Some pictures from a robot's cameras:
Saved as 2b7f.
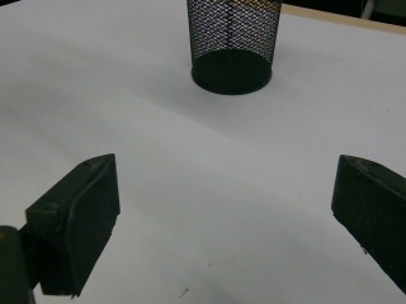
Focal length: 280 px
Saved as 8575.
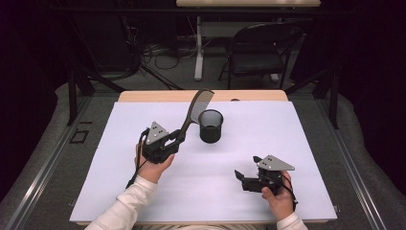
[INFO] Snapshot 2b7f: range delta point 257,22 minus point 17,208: 3.4 cm
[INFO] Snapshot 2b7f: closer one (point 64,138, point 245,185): point 245,185
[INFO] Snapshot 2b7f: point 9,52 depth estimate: 33.5 cm
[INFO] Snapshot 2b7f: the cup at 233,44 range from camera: 22.5 cm
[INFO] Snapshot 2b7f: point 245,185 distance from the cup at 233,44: 11.7 cm
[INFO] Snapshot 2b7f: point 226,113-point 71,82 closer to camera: point 226,113
